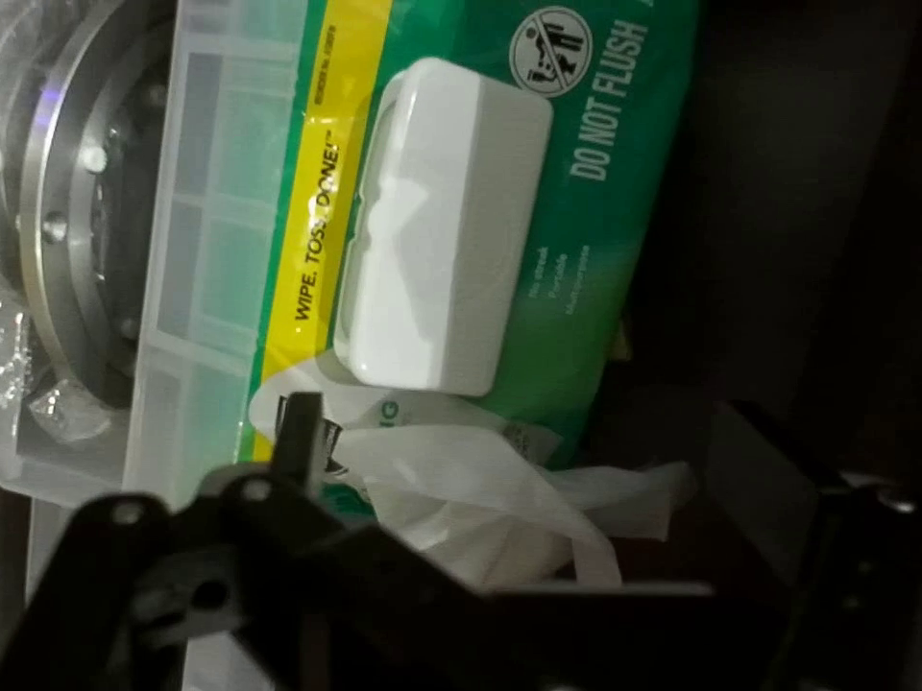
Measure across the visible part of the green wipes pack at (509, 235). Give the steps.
Actual size ≈ 13.2 cm
Edge pixels: (280, 200), (637, 255)
Size in the image = sqrt((637 - 280)^2 + (255 - 200)^2) = 361 px
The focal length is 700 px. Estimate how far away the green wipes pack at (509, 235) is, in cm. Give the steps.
Distance from the camera = focal length * actual size / size in the image = 700 * 13.2 / 361 = 25.6 cm
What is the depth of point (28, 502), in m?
0.392
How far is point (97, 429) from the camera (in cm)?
30.2
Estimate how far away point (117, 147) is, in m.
0.270
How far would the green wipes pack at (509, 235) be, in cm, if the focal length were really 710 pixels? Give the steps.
Distance from the camera = focal length * actual size / size in the image = 710 * 13.2 / 361 = 26.0 cm
